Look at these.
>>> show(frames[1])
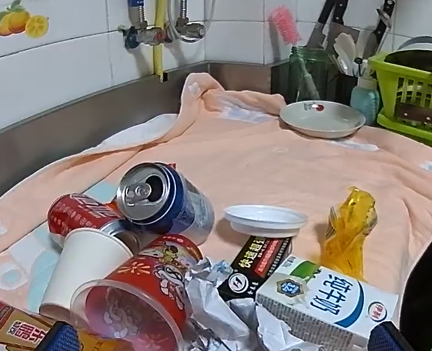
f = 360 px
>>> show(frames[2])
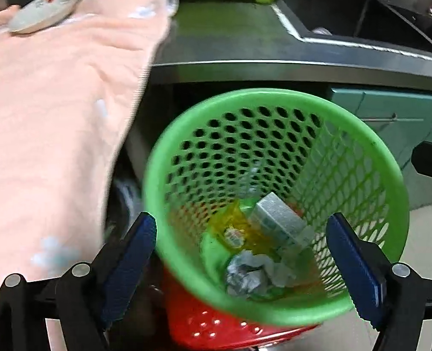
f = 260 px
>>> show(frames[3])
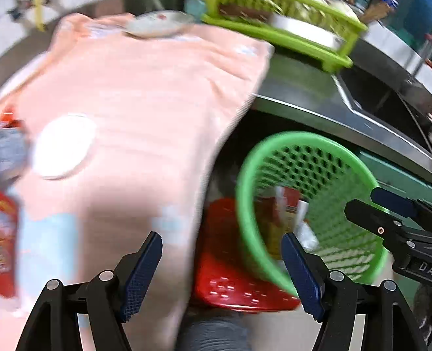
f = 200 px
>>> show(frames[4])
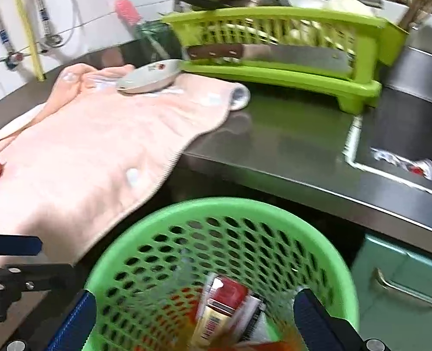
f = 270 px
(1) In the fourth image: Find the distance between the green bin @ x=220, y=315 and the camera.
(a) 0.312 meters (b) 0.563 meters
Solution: (a) 0.312 meters
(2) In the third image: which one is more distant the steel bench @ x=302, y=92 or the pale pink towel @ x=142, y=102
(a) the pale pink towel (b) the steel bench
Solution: (b) the steel bench
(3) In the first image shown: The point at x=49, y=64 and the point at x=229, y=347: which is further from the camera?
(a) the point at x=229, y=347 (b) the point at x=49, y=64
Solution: (b) the point at x=49, y=64
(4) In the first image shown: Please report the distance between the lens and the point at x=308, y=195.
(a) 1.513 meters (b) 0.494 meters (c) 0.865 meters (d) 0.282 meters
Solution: (b) 0.494 meters
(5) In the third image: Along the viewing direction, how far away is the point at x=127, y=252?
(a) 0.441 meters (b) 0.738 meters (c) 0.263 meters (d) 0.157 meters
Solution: (d) 0.157 meters
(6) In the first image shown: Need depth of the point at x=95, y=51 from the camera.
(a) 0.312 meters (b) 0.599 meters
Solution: (b) 0.599 meters
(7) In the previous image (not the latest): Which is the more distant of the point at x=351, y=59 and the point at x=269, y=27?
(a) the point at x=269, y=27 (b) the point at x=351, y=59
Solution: (b) the point at x=351, y=59
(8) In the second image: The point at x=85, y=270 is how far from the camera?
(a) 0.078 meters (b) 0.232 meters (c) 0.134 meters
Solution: (a) 0.078 meters
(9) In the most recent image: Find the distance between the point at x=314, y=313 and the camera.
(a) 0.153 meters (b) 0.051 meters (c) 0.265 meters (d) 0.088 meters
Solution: (d) 0.088 meters
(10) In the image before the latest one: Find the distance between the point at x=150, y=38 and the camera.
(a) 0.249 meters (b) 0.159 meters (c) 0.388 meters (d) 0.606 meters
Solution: (c) 0.388 meters
